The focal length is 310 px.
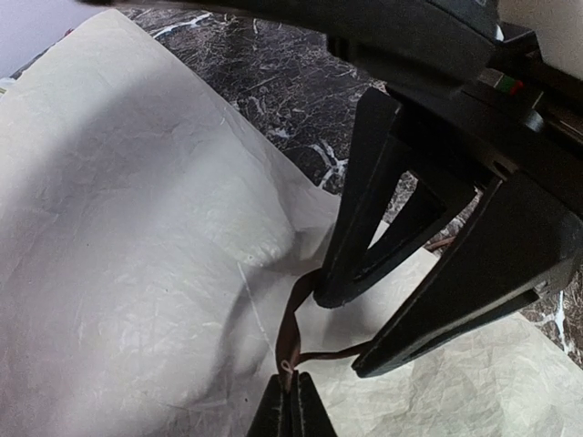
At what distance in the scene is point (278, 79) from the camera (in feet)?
0.833

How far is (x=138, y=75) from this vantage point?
143 mm

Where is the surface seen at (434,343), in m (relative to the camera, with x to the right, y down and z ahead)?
(0.049, 0.041, 0.089)

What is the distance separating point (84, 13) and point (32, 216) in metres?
0.391

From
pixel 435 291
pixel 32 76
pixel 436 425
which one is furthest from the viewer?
pixel 32 76

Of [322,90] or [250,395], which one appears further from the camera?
[322,90]

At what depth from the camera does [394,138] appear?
83 mm

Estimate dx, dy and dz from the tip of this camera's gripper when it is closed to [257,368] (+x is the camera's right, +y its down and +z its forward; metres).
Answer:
(-0.012, 0.000, 0.012)

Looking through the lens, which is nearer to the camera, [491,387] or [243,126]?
[491,387]

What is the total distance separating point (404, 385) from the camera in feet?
0.354

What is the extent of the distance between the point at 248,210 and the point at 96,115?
8.6cm

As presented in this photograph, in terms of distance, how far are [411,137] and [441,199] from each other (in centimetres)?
3.1

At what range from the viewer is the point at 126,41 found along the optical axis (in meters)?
0.148

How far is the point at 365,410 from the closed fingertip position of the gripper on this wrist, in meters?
0.035

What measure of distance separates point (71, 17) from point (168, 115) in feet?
1.133

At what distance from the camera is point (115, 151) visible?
122mm

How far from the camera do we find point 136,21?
0.977 feet

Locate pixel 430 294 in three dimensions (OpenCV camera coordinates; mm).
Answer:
(36, 18, 69)

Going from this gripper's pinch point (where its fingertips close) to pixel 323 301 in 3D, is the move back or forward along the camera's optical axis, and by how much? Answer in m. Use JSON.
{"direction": "forward", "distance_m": 0.025}

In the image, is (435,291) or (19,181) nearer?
(435,291)

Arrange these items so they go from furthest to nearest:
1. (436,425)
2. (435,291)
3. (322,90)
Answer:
(322,90) → (436,425) → (435,291)

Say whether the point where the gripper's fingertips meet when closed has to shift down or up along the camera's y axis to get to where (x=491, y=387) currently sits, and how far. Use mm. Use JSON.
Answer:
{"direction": "down", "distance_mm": 18}

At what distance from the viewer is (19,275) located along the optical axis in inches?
3.28

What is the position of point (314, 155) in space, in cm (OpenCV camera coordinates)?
(2.2, -4.5, 21.4)

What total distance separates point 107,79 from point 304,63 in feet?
0.642

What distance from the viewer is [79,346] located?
3.28 inches

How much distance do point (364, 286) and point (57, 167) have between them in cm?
13.6
